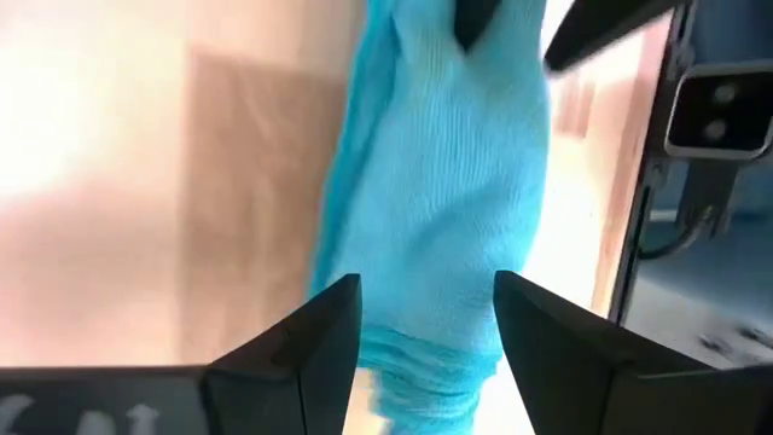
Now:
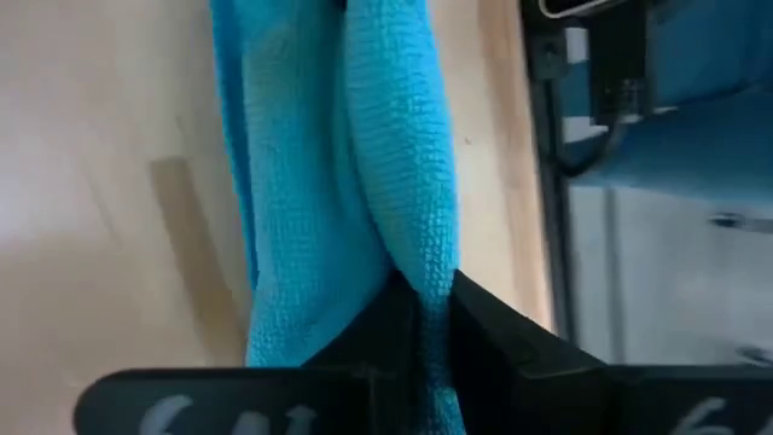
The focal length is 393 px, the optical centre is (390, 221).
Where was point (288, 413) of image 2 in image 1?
on the gripper
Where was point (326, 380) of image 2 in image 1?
on the gripper
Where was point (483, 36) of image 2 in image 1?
[623, 148]
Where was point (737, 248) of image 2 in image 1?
hidden
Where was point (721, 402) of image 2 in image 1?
on the gripper
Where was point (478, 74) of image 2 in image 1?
[612, 172]
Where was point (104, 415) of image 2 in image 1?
on the gripper
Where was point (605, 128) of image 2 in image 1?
[680, 234]
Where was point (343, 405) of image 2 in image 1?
on the gripper
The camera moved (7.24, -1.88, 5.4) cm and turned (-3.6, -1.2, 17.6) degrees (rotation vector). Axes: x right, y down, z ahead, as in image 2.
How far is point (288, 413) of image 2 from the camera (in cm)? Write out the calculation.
Same point in image 1: it moves with the camera, so can't triangulate
Depth ≈ 3.6 cm
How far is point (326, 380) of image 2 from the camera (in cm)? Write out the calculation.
Same point in image 1: it moves with the camera, so can't triangulate
Depth ≈ 3.5 cm
